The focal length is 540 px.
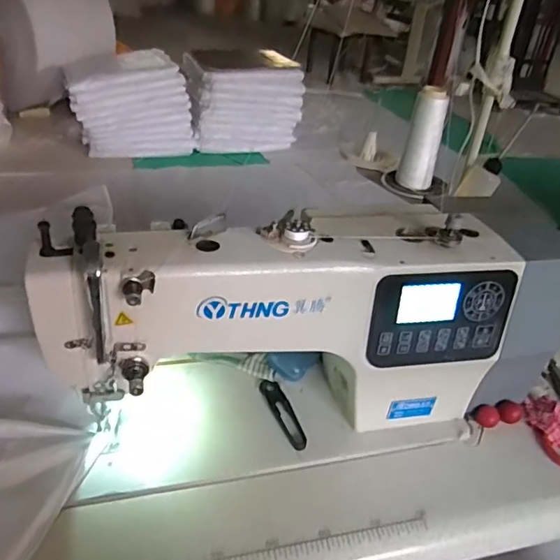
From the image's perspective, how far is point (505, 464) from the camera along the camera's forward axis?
603 millimetres

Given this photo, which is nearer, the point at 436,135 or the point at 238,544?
the point at 238,544

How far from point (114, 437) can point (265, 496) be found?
0.175 m

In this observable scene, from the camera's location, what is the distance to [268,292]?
483 millimetres

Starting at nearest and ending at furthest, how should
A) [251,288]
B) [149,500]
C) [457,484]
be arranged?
[251,288], [149,500], [457,484]

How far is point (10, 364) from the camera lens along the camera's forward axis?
0.604 meters

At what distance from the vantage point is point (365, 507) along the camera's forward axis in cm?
53.6

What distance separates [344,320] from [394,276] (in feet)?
0.204

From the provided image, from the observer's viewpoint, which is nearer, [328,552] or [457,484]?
[328,552]

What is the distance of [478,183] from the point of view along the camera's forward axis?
0.856 m

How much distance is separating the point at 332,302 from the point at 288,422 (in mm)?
183

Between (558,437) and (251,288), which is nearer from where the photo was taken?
(251,288)

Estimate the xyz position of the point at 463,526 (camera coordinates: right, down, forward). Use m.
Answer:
(0.183, 0.246, 0.537)

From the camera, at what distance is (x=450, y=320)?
53.6 centimetres

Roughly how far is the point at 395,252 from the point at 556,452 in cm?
32.0

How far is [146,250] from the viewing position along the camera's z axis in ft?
1.551

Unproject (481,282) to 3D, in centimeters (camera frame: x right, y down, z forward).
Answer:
(19.6, 0.2, 52.4)

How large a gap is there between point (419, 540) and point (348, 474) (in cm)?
9.0

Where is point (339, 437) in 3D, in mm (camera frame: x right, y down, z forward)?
(66, 177, 605)

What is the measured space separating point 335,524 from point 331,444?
0.307 ft

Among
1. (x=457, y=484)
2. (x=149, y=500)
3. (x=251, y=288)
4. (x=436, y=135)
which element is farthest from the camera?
(x=436, y=135)

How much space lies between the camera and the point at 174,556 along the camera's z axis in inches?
18.92

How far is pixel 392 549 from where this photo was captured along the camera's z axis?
0.514 meters
